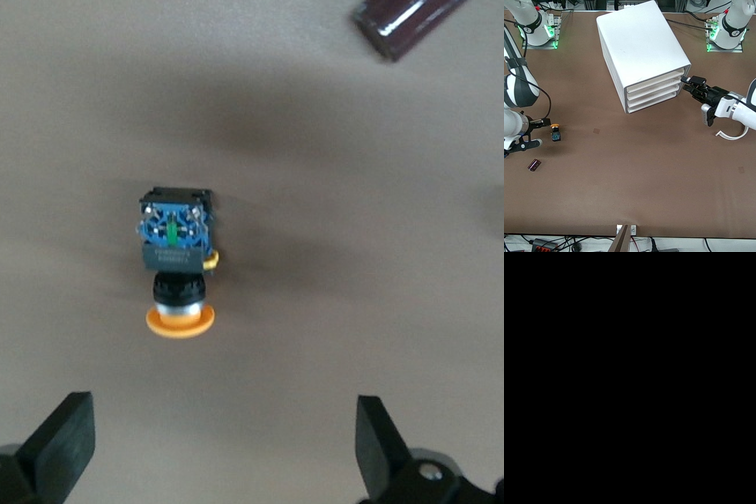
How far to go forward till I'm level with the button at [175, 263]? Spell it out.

eight centimetres

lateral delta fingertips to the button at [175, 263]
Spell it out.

three centimetres left

